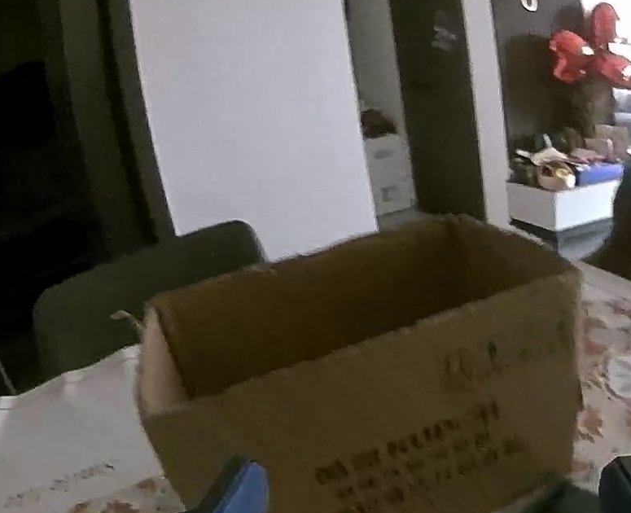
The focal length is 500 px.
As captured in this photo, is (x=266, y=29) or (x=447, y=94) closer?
(x=266, y=29)

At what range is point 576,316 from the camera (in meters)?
0.24

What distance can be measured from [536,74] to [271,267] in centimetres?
261.1

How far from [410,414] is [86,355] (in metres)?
0.57

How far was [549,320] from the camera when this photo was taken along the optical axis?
23.2cm

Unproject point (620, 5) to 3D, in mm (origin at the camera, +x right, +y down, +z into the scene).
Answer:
(1755, -1671, 2429)

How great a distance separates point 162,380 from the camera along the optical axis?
270 mm

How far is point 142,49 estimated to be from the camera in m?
1.23

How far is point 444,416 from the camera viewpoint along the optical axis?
23.2 cm

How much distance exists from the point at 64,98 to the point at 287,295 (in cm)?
142.9

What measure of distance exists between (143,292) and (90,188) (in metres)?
0.97

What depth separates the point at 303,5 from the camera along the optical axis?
1336mm

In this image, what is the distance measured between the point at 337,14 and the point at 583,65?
1698mm

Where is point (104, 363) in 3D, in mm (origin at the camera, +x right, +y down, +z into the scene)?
(-294, 132, 632)

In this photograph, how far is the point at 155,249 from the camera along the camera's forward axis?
27.96 inches

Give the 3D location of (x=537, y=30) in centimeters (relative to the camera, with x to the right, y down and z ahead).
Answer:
(112.5, -128.6, 235.5)

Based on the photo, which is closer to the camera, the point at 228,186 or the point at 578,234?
the point at 228,186

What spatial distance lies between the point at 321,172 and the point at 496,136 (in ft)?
4.97

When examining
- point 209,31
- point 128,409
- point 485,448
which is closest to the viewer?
point 485,448

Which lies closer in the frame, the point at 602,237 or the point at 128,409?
the point at 128,409

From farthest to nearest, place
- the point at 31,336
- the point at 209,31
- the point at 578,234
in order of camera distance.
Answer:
the point at 578,234 > the point at 31,336 > the point at 209,31

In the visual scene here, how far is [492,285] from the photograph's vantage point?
1.091ft

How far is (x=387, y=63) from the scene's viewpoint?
3.55 meters
